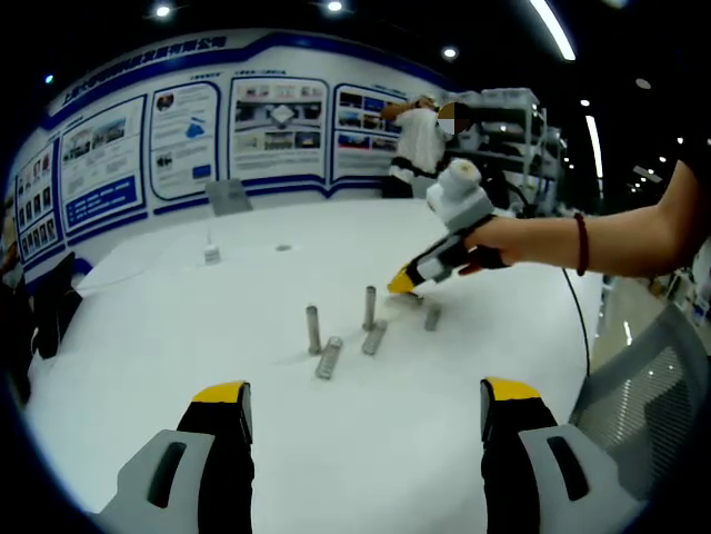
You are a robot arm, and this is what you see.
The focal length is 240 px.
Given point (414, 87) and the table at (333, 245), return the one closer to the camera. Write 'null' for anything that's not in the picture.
the table at (333, 245)

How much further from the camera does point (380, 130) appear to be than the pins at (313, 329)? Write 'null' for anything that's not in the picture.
about 207 cm

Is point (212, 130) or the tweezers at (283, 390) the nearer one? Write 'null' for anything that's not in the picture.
null

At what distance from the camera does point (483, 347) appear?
about 26 cm

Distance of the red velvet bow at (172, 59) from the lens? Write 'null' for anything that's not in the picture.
null

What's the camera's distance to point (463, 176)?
about 22 cm

